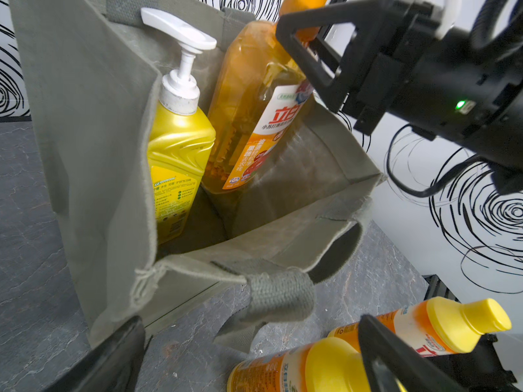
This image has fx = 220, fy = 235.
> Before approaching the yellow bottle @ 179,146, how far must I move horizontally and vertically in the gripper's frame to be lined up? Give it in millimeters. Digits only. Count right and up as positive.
-70, 33
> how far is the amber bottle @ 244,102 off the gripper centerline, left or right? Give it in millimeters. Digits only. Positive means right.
-6
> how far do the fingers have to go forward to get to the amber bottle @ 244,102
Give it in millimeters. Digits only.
172
